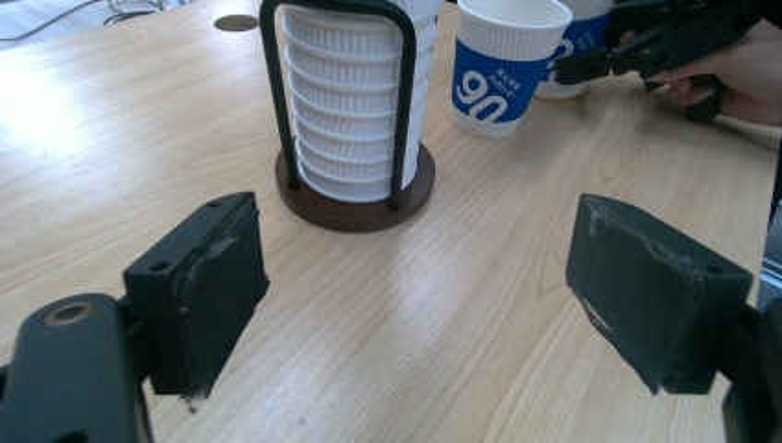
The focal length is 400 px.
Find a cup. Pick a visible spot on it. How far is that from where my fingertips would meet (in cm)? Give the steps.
Where the fingertips would meet: at (426, 228), depth ≈ 11.2 cm
Cup: at (509, 30), depth ≈ 25.4 cm
Forward = object depth − fingertip depth = 25.4 − 11.2 = 14.2 cm
Right of the fingertips ≈ 6.6 cm
Down from the fingertips ≈ -12.4 cm
Distance = √(forward² + right² + down²) = √(14.2² + 6.6² + (-12.4)²) = 20.0 cm
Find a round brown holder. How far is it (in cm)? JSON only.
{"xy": [349, 216], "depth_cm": 23.9}
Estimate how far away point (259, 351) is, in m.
0.190
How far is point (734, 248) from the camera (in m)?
0.262
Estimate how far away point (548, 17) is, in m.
0.291
